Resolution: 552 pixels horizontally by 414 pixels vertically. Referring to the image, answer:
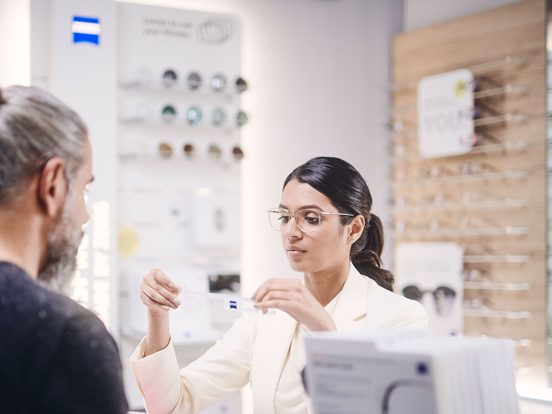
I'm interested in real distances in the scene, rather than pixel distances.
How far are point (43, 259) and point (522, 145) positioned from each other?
419cm

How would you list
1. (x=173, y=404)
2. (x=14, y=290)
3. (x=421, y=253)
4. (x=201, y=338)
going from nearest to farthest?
(x=14, y=290) < (x=173, y=404) < (x=201, y=338) < (x=421, y=253)

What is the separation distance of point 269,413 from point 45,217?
1303mm

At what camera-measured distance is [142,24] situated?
15.6ft

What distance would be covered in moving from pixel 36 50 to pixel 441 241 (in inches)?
134

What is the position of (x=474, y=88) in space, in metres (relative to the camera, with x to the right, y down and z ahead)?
(1.51, -0.90, 5.05)

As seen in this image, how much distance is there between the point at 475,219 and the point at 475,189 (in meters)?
0.24

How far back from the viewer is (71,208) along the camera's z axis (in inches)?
47.1

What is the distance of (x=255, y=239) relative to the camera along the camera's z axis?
5.27 m

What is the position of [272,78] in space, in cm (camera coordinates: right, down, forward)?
(-3, -107, 544)

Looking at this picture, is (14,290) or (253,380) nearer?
(14,290)

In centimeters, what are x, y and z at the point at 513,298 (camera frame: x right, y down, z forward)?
(170, 66, 476)

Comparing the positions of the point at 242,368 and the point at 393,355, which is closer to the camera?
the point at 393,355

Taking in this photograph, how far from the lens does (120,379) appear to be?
108 cm

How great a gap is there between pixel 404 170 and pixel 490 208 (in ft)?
2.96

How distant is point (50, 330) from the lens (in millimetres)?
1022

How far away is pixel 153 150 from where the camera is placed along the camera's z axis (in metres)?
4.77

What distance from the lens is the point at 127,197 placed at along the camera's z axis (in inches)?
185

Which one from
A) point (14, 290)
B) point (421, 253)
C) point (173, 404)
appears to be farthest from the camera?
point (421, 253)

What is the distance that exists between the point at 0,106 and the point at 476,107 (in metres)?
4.47

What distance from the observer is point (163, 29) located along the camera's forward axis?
15.9ft

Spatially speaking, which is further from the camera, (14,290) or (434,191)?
(434,191)

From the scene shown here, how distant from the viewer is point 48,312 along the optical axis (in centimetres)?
104
